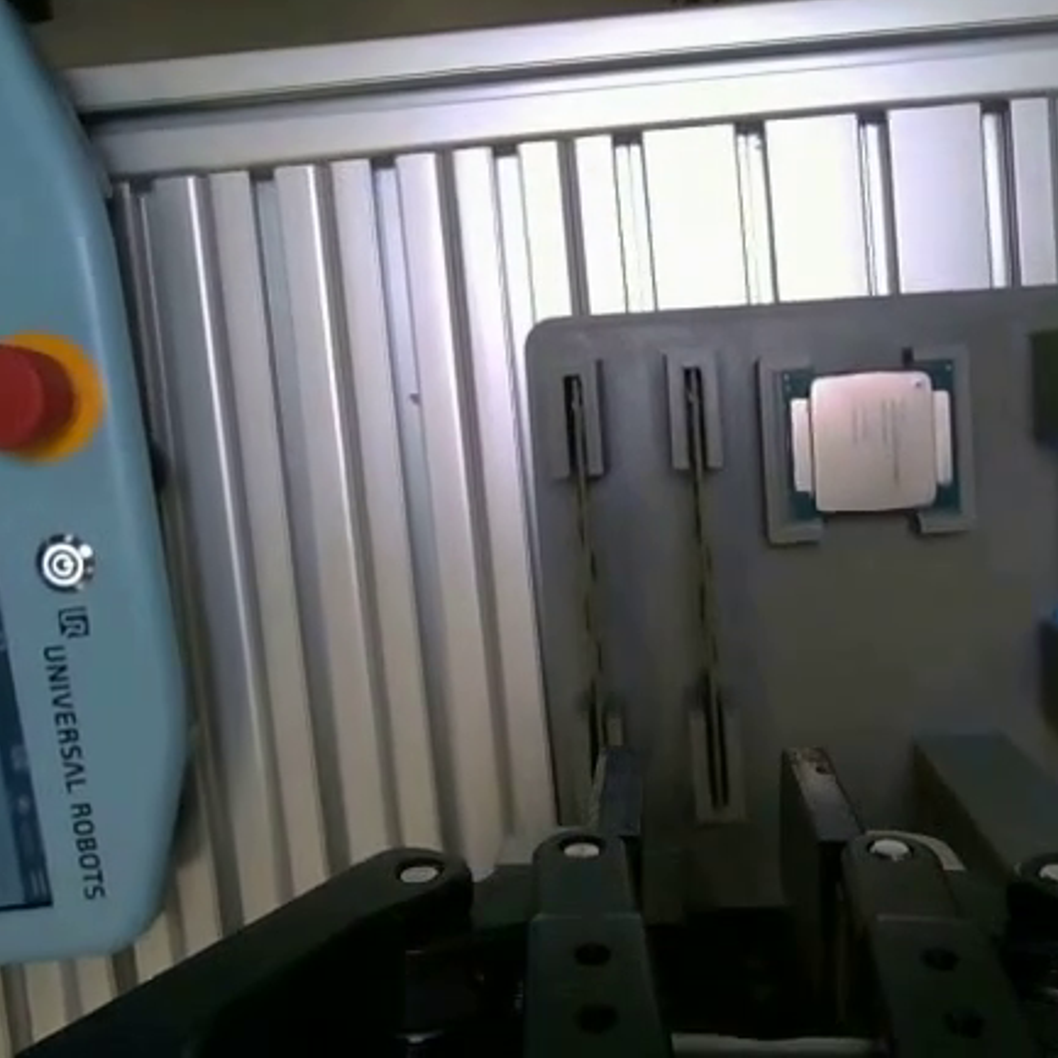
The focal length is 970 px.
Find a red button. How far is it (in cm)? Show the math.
Location: (8, 392)
Endpoints: (9, 345), (9, 450)
Apparent size = 450 − 345 = 105 px
Actual size ≈ 2.9 cm
Depth = focal length × actual size / apparent size = 970 × 2.9 / 105 = 26.8 cm
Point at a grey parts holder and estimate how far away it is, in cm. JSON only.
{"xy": [853, 636], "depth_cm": 31.3}
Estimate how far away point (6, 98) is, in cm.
27.3
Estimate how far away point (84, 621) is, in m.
0.285
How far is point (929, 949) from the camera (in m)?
0.084
